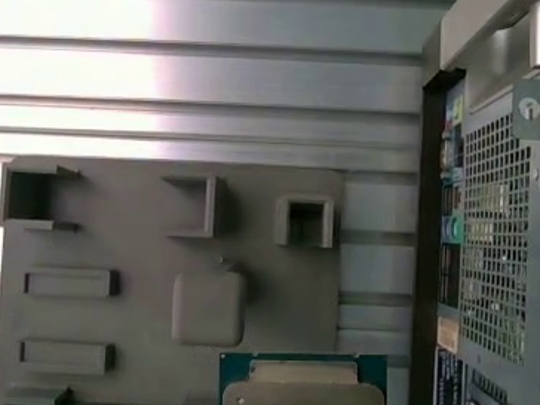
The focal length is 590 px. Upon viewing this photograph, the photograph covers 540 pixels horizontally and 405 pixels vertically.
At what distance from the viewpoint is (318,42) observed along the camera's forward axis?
1.292 ft

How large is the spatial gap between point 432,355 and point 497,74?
0.574 ft

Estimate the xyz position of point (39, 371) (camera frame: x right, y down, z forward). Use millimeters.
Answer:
(-147, 108, 373)

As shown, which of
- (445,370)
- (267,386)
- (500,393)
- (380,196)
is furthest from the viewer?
(380,196)

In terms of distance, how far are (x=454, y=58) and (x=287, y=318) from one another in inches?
7.31

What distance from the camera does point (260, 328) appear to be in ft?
1.24

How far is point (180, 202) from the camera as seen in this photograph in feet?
1.25

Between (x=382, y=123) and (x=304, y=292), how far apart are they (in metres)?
0.12

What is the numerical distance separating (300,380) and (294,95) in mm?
266

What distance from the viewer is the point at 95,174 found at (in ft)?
1.26

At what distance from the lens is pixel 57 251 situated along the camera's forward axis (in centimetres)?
38.0

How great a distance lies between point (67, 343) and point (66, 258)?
0.176ft

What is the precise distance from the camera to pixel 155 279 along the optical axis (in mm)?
379

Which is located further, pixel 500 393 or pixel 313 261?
pixel 313 261

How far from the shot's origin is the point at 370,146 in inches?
15.36

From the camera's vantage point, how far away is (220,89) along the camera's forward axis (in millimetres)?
392

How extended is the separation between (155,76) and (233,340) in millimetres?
217

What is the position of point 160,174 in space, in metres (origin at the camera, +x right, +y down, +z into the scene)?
(-0.071, -0.018, 0.383)

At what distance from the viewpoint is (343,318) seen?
0.38 meters

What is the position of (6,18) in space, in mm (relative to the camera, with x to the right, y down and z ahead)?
(-178, -124, 396)

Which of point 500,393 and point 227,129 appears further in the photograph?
point 227,129

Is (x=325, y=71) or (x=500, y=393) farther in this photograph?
(x=325, y=71)

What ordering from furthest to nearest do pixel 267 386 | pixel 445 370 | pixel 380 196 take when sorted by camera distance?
pixel 380 196 > pixel 445 370 > pixel 267 386
